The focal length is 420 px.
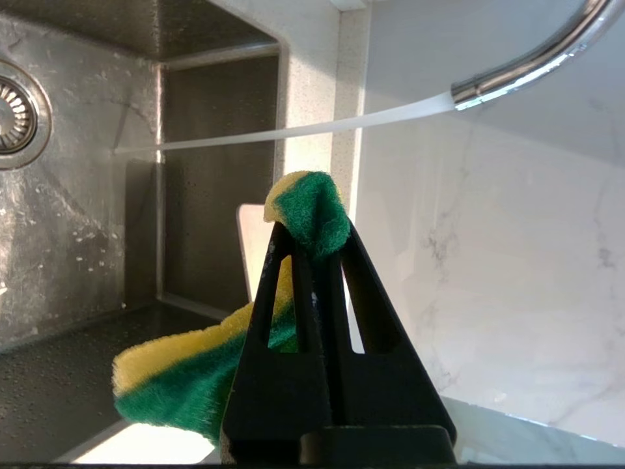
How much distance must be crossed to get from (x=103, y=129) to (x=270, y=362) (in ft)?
1.909

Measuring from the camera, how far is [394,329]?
93 mm

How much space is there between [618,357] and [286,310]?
25.46 inches

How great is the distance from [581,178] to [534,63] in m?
0.368

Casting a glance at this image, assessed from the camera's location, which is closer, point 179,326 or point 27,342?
point 27,342

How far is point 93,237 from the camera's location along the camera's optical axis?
563 mm

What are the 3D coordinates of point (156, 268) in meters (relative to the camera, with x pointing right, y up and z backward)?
(-0.248, -0.053, -0.658)

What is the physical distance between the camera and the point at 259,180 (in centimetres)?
59.6

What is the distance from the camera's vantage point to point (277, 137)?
0.448 metres

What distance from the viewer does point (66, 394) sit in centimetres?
40.0

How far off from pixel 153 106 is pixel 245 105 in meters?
0.155

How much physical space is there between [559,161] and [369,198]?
0.267 m

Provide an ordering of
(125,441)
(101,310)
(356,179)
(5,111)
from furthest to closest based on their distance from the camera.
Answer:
1. (356,179)
2. (101,310)
3. (5,111)
4. (125,441)

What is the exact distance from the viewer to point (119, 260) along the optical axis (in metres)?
0.600

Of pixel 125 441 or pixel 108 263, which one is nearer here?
pixel 125 441

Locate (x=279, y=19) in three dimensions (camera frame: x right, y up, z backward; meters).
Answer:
(-0.045, 0.289, -0.575)

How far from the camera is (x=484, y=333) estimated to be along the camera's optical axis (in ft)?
2.204

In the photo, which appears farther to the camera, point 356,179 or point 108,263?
point 356,179

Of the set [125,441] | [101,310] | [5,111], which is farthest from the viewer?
[101,310]

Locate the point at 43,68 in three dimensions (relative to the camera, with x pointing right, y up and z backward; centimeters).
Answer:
(-32.0, 19.8, -48.1)

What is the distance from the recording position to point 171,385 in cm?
12.2

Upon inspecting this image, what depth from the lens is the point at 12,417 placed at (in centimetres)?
35.5

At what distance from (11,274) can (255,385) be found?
515 millimetres
